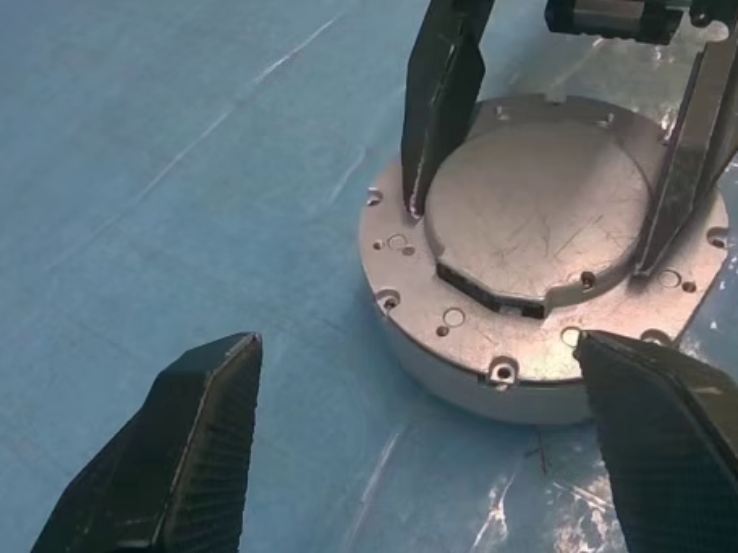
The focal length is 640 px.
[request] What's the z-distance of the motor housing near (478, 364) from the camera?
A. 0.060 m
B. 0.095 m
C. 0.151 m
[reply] C.
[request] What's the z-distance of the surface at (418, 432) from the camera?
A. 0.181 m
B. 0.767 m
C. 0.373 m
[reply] A.
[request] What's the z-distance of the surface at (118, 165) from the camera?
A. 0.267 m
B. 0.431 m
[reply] A.
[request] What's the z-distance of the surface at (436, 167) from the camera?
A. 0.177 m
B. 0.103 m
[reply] A.
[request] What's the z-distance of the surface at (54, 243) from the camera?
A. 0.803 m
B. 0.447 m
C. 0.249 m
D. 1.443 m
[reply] C.
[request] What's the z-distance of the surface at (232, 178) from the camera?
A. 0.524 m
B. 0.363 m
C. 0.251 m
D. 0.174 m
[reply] C.
